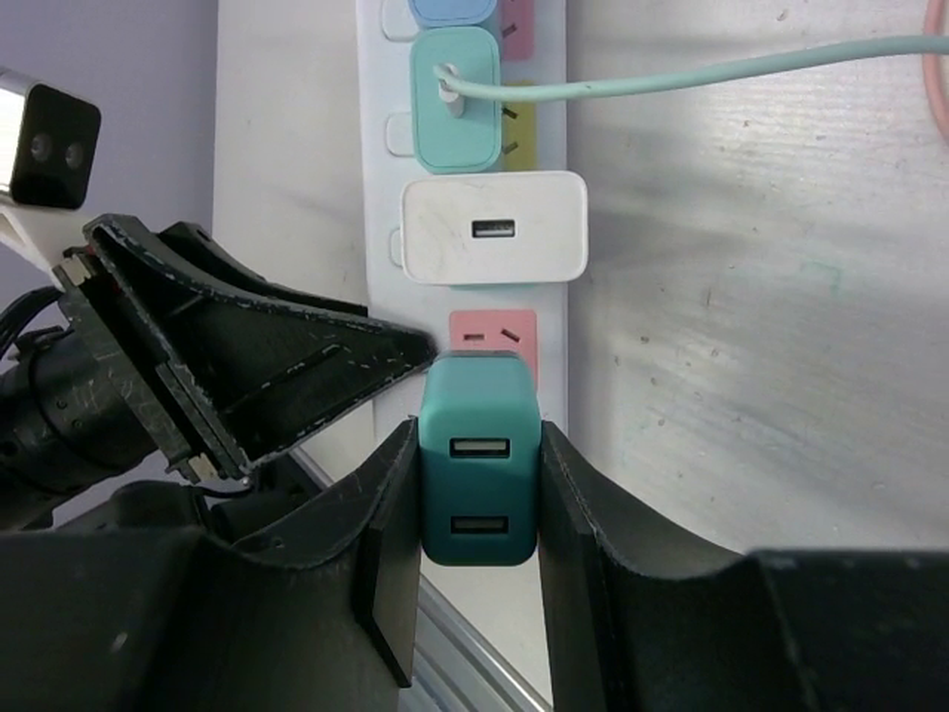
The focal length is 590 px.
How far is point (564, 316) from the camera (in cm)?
21.5
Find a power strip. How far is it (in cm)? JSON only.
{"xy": [496, 315], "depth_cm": 21.8}
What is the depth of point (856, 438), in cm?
17.2
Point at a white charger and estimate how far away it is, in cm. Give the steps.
Location: (479, 229)
Opposite edges: (402, 231), (586, 225)
Apparent size = √((586 − 402)² + (231 − 225)²) = 184 px
Physical size ≈ 5.3 cm
Distance = focal length × physical size / apparent size = 590 × 5.3 / 184 = 17.0 cm
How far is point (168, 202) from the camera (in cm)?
56.0
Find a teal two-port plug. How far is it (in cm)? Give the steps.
Location: (479, 416)
Opposite edges: (421, 458), (539, 458)
Apparent size = 539 − 421 = 118 px
Physical size ≈ 2.4 cm
Distance = focal length × physical size / apparent size = 590 × 2.4 / 118 = 12.0 cm
